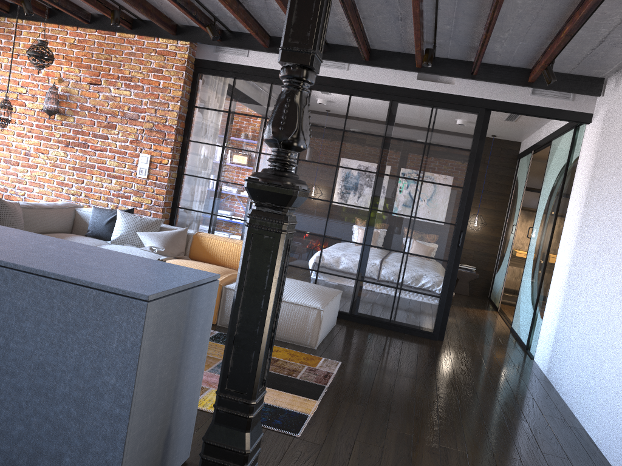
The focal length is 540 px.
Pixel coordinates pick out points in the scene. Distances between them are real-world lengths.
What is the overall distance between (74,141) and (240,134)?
1892 mm

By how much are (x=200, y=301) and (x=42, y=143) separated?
194 inches

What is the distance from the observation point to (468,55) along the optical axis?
490 centimetres

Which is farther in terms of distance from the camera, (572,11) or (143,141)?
(143,141)

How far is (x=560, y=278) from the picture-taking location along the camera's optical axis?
506 cm

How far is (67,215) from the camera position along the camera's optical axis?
18.2 ft

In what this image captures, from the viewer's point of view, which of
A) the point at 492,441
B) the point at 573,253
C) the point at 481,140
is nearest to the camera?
the point at 492,441

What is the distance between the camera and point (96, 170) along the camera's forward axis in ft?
19.6

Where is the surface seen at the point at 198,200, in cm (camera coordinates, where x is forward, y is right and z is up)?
(595, -124, 40)

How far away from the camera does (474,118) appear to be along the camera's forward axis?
531cm

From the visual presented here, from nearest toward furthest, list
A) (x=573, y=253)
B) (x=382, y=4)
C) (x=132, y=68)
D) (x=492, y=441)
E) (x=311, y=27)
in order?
(x=311, y=27) < (x=492, y=441) < (x=382, y=4) < (x=573, y=253) < (x=132, y=68)

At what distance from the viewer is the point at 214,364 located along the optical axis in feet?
11.8

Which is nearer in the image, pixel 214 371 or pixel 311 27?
pixel 311 27

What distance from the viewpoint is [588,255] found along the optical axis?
4.37 m

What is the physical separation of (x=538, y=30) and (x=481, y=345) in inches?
123

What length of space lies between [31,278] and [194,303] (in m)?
0.57

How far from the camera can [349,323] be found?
5516mm

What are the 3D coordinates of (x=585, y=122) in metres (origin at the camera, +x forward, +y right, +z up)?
(5.07, 2.59, 1.08)

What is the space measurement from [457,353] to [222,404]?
142 inches

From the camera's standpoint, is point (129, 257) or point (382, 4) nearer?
point (129, 257)

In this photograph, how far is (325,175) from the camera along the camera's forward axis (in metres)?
5.65

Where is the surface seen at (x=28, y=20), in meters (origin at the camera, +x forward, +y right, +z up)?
(6.07, -3.18, 2.43)

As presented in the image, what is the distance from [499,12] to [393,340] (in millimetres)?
3008
